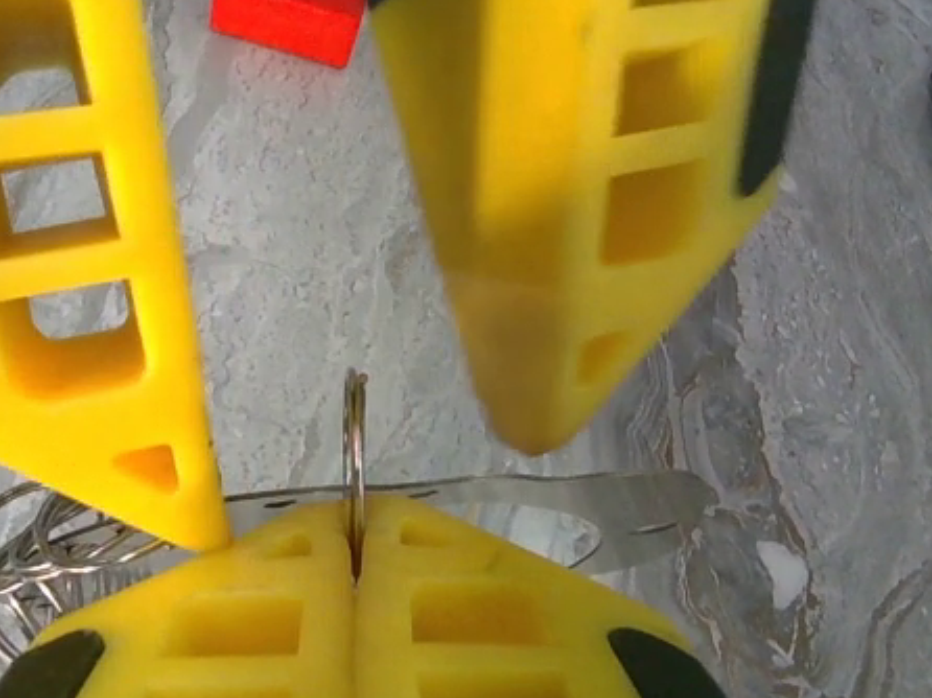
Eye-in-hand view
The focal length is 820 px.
- The flat silver key blade at (594,500) sideways from the fingers: how far, in millimetres? Just the number. Count right as positive.
= 83
- Along the gripper's pointing direction, would the flat silver key blade at (594,500) lie beyond a 310 millimetres advance?
= No
